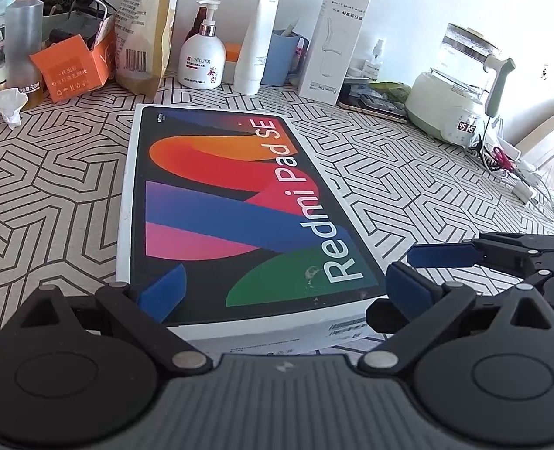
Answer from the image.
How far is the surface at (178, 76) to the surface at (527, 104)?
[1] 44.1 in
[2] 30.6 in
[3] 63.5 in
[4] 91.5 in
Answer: 1
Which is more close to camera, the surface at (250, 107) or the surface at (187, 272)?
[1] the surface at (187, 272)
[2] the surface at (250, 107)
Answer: 1
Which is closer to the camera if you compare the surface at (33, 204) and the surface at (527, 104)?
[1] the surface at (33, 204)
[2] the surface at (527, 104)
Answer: 1
